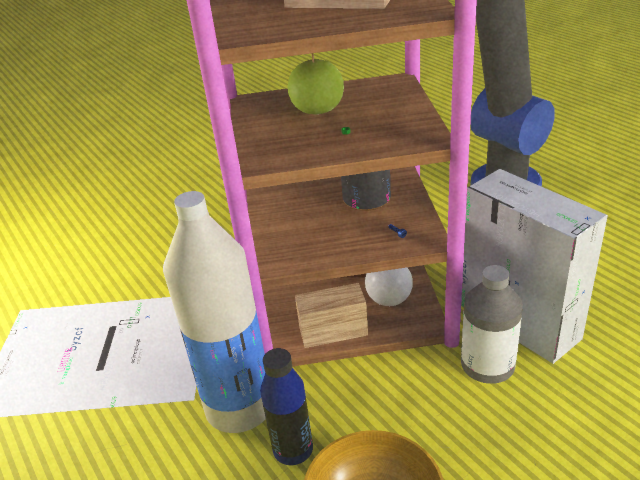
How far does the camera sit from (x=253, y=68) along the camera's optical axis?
5.754ft

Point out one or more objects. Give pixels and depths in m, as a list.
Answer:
- bottle [491, 328]: 0.782 m

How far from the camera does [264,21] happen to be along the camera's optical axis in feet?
2.250

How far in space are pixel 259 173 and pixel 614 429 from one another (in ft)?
1.642

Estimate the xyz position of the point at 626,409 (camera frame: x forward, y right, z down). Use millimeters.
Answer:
(789, 363, 201)

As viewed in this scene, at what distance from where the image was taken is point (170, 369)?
2.971 ft

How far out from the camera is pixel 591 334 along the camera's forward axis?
890 millimetres

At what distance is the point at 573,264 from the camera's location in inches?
30.04

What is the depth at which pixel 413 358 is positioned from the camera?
883 mm

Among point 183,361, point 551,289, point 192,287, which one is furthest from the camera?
point 183,361

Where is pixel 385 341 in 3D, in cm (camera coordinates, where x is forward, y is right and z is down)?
(89.2, 8.8, 13.6)

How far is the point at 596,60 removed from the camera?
5.258 ft

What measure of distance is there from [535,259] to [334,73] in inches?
12.85

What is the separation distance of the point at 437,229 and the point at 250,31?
0.345m

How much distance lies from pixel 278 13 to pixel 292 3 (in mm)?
21

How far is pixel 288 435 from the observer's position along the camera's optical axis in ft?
2.411

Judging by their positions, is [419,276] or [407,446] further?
[419,276]

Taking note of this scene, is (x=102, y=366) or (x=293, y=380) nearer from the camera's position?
(x=293, y=380)
